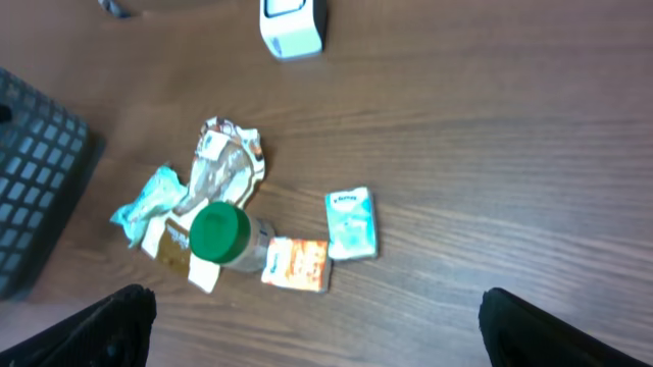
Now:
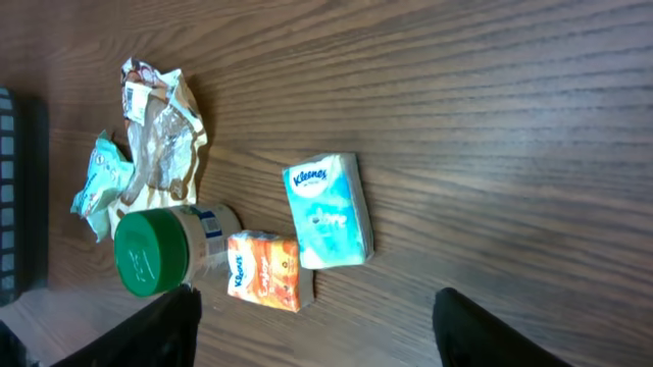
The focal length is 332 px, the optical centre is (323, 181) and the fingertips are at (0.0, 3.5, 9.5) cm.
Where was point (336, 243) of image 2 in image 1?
[358, 238]
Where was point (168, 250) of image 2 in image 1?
[241, 228]
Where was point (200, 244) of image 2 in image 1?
[256, 235]
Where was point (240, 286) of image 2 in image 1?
[273, 274]
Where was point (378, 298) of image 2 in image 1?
[377, 286]
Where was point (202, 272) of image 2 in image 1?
[249, 259]
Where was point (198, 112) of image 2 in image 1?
[263, 158]
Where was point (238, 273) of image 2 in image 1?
[273, 265]
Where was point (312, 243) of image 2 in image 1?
[341, 238]
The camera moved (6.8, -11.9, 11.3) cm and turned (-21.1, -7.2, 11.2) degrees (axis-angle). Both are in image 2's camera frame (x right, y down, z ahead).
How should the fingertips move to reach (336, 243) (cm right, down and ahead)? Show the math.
Match in image 1: (358, 238)
Lens distortion: small
Corrected for the turn = (358, 238) rotated by (21.1, 7.2, -11.2) degrees = (400, 102)
Shift in y = 102 - 243 = -141 px
Pixels from centre = 102 - 181 = -79 px
Depth = (focal length × move down - pixels from centre × move ahead) / shift = (332 × (-11.9) - (-79) × 11.3) / (-141) = (-3950.8 - (-892.7)) / (-141) = -3058.1 / (-141) = 21.7 cm
Right of the camera = (x - centre x) × depth / focal length = (336 - 323) × 21.7 / 332 = 0.8 cm
Down from the camera = (y - centre y) × depth / focal length = (243 - 181) × 21.7 / 332 = 4.1 cm
Offset = (right, down, depth) - fingertips = (0.8, 4.1, 21.7) - (0.0, 3.5, 9.5) = (0.8, 0.6, 12.2) cm
Would the fingertips close on that exact spot? no
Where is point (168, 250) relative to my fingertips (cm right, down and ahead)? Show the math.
Match in image 1: (241, 228)
Lens distortion: small
Corrected for the turn = (241, 228) rotated by (21.1, 7.2, -11.2) degrees = (282, 116)
Shift in y = 116 - 250 = -134 px
Pixels from centre = 116 - 181 = -65 px
Depth = (focal length × move down - pixels from centre × move ahead) / shift = (332 × (-11.9) - (-65) × 11.3) / (-134) = (-3950.8 - (-734.5)) / (-134) = -3216.3 / (-134) = 24.0 cm
Right of the camera = (x - centre x) × depth / focal length = (168 - 323) × 24.0 / 332 = -11.2 cm
Down from the camera = (y - centre y) × depth / focal length = (250 - 181) × 24.0 / 332 = 5.0 cm
Offset = (right, down, depth) - fingertips = (-11.2, 5.0, 24.0) - (0.0, 3.5, 9.5) = (-11.2, 1.5, 14.5) cm
Would the fingertips close on that exact spot? no
